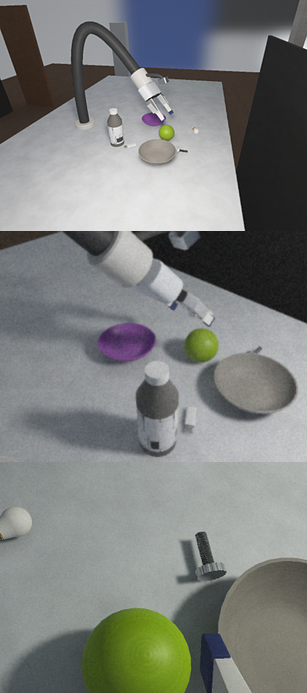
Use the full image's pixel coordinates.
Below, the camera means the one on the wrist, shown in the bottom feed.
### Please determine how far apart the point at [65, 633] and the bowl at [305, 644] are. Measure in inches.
7

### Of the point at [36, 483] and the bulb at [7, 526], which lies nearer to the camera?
bulb at [7, 526]

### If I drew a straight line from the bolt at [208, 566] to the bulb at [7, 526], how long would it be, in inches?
6

